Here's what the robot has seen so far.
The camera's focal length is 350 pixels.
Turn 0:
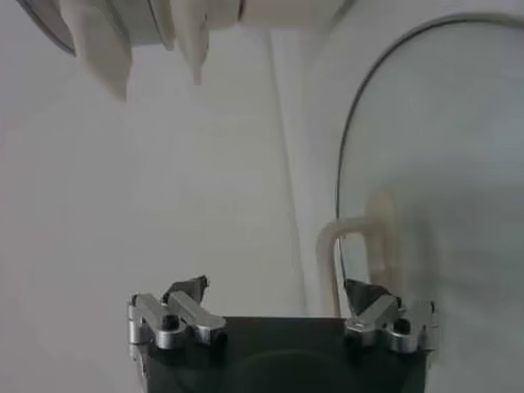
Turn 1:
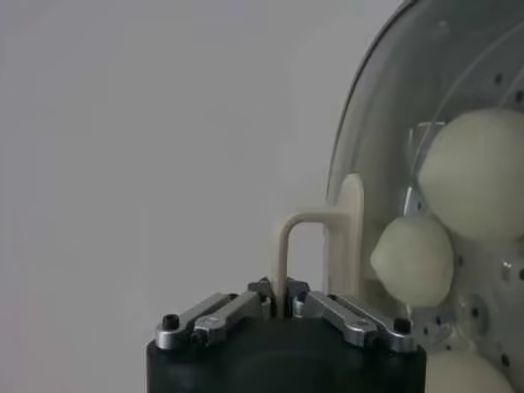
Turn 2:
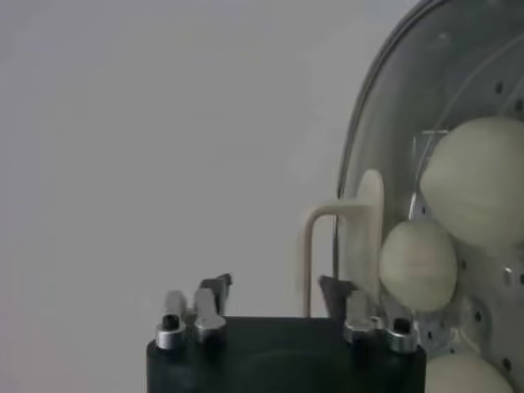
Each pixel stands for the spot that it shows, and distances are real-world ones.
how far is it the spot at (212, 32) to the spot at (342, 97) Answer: Around 19.9 centimeters.
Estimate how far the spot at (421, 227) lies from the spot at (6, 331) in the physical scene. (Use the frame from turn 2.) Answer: Best guess: 57.9 centimeters.
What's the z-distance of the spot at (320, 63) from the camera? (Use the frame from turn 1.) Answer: Estimated at 47.9 centimeters.
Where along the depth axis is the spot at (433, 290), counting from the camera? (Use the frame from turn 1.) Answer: Roughly 26.4 centimeters from the viewpoint.
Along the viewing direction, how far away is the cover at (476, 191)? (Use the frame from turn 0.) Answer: Close to 18.0 centimeters.
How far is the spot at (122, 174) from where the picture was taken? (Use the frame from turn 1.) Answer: About 48.1 centimeters.
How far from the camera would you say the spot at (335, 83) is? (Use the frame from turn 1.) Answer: 48.3 centimeters, roughly.
